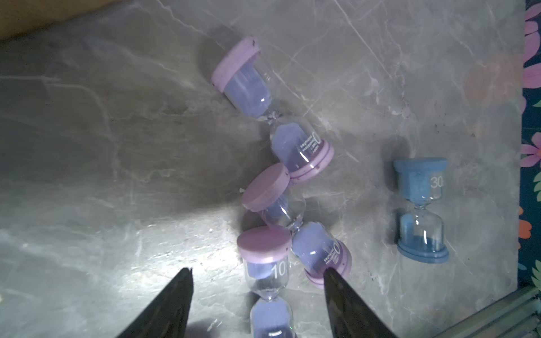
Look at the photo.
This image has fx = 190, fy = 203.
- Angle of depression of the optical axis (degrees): 70
